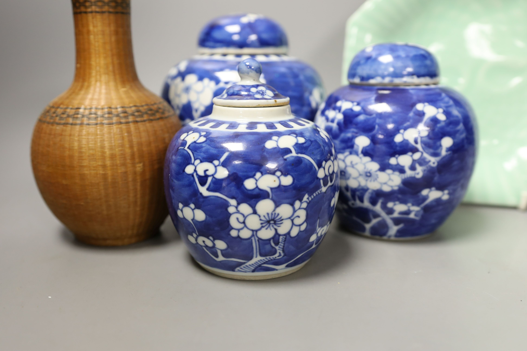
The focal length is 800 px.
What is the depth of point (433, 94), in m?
0.647
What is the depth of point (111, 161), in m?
0.625
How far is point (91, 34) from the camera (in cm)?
63.7
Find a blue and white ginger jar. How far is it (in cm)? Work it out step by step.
Location: (252, 182)
Endpoints: (247, 59), (255, 279)
Apparent span = √((255 - 247)² + (279 - 59)²) = 220 px
Real span ≈ 15.8 cm
Depth = focal length · real span / apparent span = 800 · 15.8 / 220 = 57.5 cm
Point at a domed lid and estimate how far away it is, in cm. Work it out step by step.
Location: (242, 36)
Endpoints: (199, 36), (287, 37)
Apparent span = √((287 - 199)² + (37 - 36)²) = 88 px
Real span ≈ 7.9 cm
Depth = focal length · real span / apparent span = 800 · 7.9 / 88 = 71.8 cm
